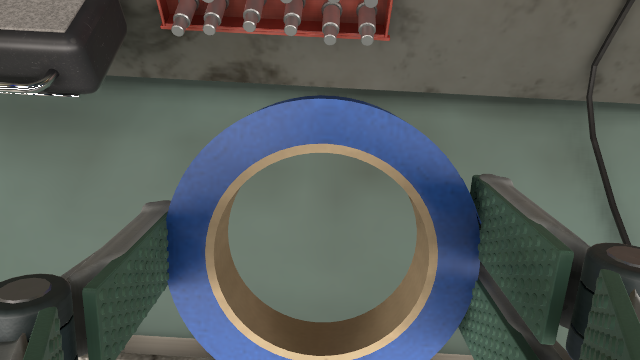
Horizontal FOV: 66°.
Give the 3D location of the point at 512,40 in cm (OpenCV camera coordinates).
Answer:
(26.7, -19.3, 67.9)

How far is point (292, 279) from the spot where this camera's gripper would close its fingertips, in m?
0.41

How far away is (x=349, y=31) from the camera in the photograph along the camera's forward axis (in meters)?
0.65

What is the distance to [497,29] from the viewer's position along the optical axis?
2.187 ft

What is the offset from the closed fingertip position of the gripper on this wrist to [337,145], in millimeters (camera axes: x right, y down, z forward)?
(5, -40, -9)

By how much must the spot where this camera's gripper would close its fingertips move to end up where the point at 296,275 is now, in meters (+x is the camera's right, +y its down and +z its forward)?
(-0.028, 0.084, 0.402)

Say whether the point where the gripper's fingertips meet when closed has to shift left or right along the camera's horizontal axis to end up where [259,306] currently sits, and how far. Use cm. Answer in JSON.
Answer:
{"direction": "left", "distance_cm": 2.5}

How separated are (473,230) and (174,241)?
105 millimetres

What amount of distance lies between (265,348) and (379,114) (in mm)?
95

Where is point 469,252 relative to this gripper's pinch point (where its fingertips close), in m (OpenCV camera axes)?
(0.052, -0.003, -0.002)

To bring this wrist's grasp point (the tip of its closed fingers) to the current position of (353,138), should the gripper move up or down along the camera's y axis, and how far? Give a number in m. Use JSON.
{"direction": "up", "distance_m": 0.043}

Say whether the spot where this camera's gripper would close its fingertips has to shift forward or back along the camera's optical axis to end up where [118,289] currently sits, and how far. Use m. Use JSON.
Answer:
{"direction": "back", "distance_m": 0.040}

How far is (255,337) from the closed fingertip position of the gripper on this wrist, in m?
0.04

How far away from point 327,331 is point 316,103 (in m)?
0.09

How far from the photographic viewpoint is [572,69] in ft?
2.34

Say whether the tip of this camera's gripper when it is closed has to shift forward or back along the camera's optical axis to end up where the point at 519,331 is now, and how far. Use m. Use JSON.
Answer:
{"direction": "back", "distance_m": 0.030}

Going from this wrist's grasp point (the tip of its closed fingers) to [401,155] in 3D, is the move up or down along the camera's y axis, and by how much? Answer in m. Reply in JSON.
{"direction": "up", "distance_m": 0.037}

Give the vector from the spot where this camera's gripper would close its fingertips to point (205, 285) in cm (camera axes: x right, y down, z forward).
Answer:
(-4.2, 0.9, 0.3)

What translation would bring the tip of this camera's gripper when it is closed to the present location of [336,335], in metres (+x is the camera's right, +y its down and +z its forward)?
(0.006, 0.033, 0.021)

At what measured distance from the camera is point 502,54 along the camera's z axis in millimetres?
698
